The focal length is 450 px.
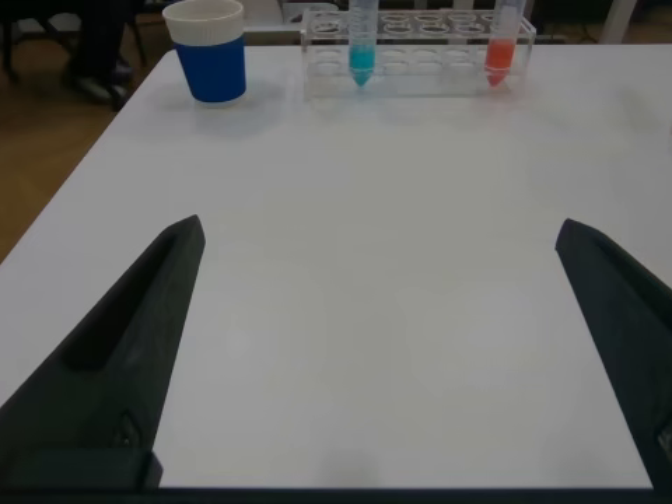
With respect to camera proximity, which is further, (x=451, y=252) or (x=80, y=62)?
(x=80, y=62)

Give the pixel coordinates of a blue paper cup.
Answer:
(212, 51)

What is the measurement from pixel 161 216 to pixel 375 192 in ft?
0.562

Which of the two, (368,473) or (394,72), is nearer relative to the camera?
(368,473)

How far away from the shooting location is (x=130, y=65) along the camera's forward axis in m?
2.300

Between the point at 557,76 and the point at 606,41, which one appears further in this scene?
the point at 606,41

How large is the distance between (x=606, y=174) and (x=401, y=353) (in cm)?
26.6

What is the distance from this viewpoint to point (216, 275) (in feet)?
1.016

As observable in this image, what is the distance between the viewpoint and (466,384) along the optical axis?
0.808 ft

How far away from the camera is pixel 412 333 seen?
271 millimetres

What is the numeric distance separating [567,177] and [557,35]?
9.439ft

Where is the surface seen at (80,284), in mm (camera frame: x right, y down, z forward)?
(-171, 22, 306)

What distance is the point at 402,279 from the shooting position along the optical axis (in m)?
0.303

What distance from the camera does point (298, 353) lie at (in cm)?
26.3

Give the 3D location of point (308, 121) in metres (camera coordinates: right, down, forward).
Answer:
(-0.027, -0.133, 0.461)

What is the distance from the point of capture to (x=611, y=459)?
0.215m

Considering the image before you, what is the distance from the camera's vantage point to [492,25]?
46.7cm

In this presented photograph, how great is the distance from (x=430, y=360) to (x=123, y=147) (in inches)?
13.62
